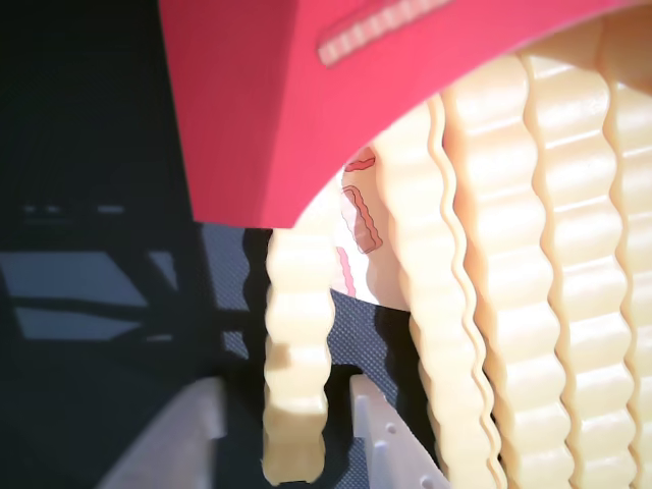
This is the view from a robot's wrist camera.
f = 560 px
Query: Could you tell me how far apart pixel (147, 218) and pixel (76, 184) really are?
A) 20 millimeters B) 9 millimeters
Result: A)
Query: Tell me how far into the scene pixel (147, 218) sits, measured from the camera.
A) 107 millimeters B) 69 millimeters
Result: A)
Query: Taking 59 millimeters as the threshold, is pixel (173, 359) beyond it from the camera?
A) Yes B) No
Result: A)
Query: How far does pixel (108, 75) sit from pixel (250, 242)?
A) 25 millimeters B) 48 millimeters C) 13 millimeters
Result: B)
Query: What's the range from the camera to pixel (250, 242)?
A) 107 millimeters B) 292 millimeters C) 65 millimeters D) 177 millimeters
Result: A)
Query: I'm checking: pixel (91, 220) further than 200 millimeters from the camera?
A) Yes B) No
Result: B)
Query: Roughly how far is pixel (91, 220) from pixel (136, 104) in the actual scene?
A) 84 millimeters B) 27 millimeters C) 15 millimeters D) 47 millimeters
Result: B)
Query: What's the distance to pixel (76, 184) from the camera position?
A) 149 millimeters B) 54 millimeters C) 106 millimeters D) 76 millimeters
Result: C)
